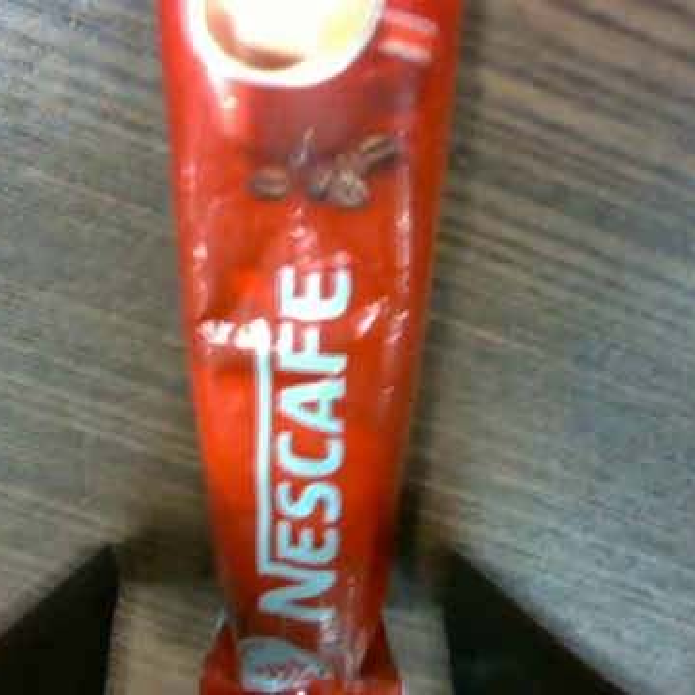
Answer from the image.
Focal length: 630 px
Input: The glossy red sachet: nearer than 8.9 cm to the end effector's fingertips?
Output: Yes
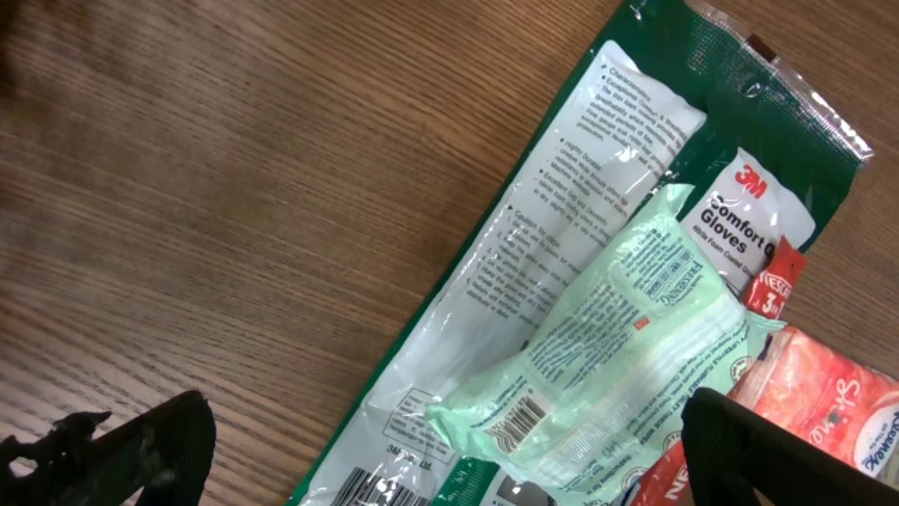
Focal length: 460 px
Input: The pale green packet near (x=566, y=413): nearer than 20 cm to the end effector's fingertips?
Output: Yes
